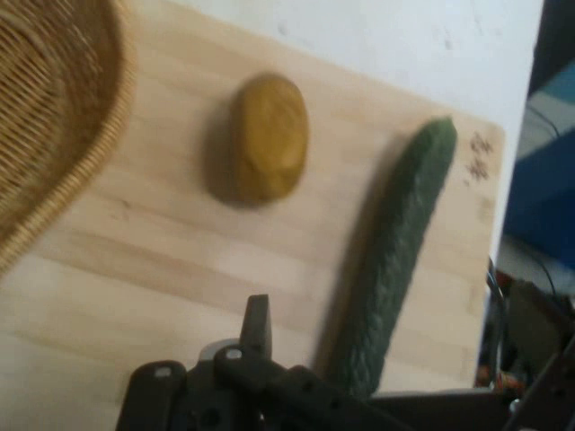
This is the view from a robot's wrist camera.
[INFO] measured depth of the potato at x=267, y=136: 0.334 meters
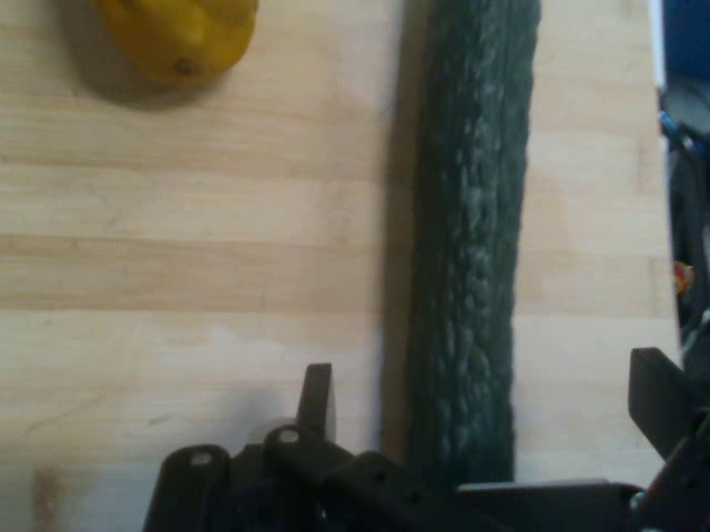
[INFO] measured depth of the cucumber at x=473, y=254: 0.211 meters
